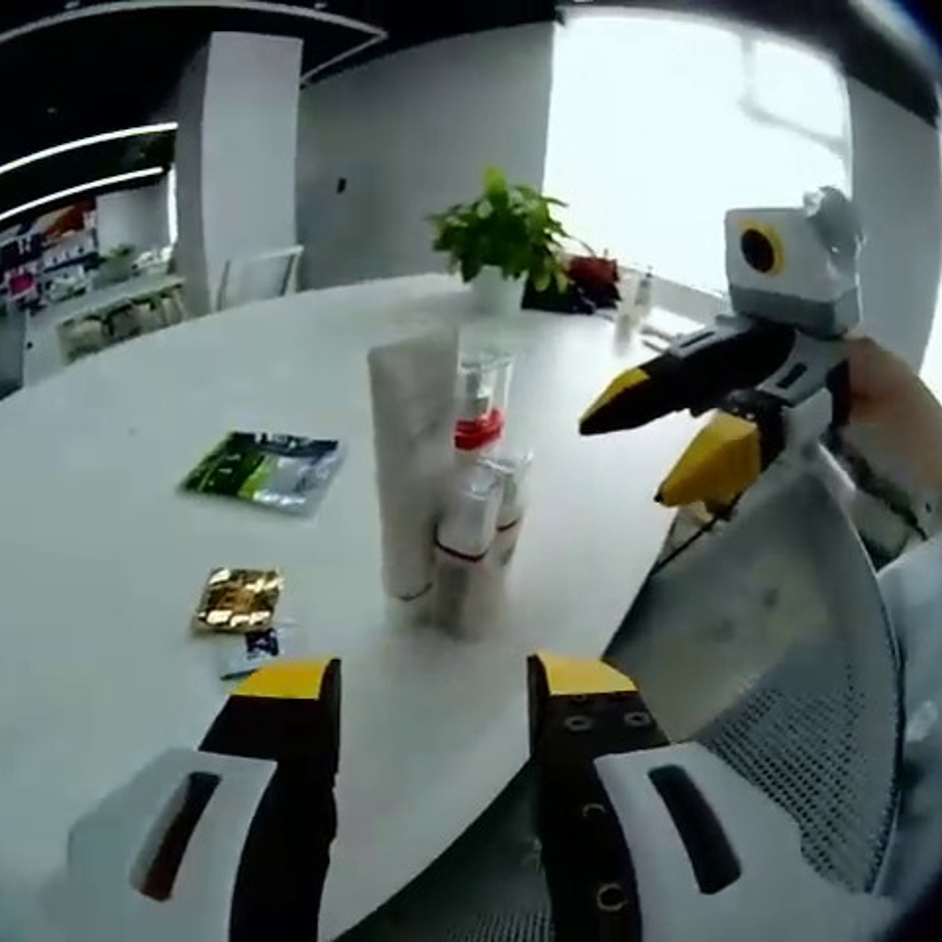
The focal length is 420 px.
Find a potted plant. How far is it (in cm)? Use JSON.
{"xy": [501, 236], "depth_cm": 84.3}
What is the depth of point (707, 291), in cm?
153.0
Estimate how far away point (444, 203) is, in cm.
217.0
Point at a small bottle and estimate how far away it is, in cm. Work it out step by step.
Position in the image: (466, 579)
Endpoints: (437, 547), (490, 551)
Apparent size = sqrt((490 - 437)^2 + (551 - 547)^2) = 53 px
True size ≈ 2.8 cm
Distance = focal length * true size / apparent size = 420 * 2.8 / 53 = 22.2 cm
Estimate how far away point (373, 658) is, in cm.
24.7
